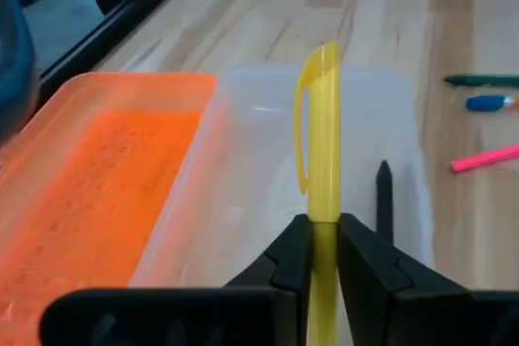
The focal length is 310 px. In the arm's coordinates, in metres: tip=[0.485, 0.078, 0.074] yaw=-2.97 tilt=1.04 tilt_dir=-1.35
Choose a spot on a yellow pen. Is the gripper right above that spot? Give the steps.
Yellow pen: pixel (320, 73)
Going straight down, the gripper lands at: (326, 230)
Offset right in the picture ≈ 0.001 m
Offset up in the picture ≈ 0.038 m
Picture right, in the arm's axes = (cos(yaw), sin(yaw)) = (cos(-2.97), sin(-2.97)) = (-0.985, -0.171)
Picture up, in the arm's axes = (-sin(yaw), cos(yaw)) = (0.171, -0.985)
Move = offset right × picture right + offset up × picture up = 0.001 × (-0.985, -0.171) + 0.038 × (0.171, -0.985) = (0.006, -0.038) m
Goal = tip + move = (0.485, 0.078) + (0.006, -0.038) = (0.491, 0.040) m
Length of the move = √(0.006² + (-0.038)²) = 0.038 m
Lined up (within 0.02 m)? 0.038 ≥ 0.02, so no
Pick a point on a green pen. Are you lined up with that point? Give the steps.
Green pen: pixel (514, 81)
Going straight down, the gripper lands at: (326, 230)
Offset right in the picture ≈ 0.157 m
Offset up in the picture ≈ 0.157 m
Picture right, in the arm's axes = (cos(yaw), sin(yaw)) = (cos(-2.97), sin(-2.97)) = (-0.985, -0.171)
Picture up, in the arm's axes = (-sin(yaw), cos(yaw)) = (0.171, -0.985)
Move = offset right × picture right + offset up × picture up = 0.157 × (-0.985, -0.171) + 0.157 × (0.171, -0.985) = (-0.128, -0.181) m
Goal = tip + move = (0.485, 0.078) + (-0.128, -0.181) = (0.357, -0.103) m
Length of the move = √((-0.128)² + (-0.181)²) = 0.222 m
Lined up (within 0.02 m)? 0.222 ≥ 0.02, so no
